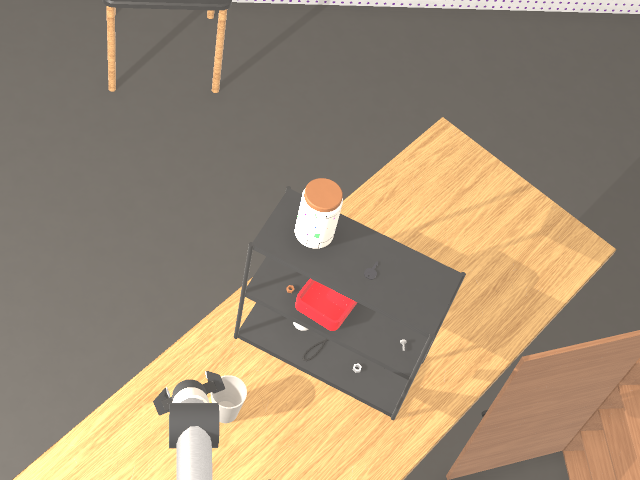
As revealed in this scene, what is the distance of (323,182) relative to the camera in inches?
91.22

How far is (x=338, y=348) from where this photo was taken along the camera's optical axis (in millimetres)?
2743

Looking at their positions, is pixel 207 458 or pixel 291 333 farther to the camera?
pixel 291 333

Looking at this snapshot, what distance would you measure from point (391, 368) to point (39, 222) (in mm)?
1670

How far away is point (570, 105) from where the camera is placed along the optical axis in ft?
14.28

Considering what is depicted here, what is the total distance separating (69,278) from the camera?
3606mm

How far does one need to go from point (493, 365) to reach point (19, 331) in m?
1.54

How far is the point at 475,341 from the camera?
2.83 m

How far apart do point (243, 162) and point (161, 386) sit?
1.48 meters

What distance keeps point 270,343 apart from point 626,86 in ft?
7.77

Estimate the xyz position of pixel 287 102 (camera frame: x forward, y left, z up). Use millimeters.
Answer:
(4152, 122, 518)

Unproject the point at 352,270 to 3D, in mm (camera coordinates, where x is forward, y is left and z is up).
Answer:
(2389, -70, -66)

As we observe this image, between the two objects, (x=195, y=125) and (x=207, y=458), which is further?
(x=195, y=125)

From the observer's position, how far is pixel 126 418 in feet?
8.47

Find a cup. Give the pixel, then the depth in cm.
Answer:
(230, 398), 262.5 cm

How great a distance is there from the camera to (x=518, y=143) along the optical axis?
420.4 cm

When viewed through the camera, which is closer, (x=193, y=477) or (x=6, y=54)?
(x=193, y=477)

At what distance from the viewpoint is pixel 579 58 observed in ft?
14.78
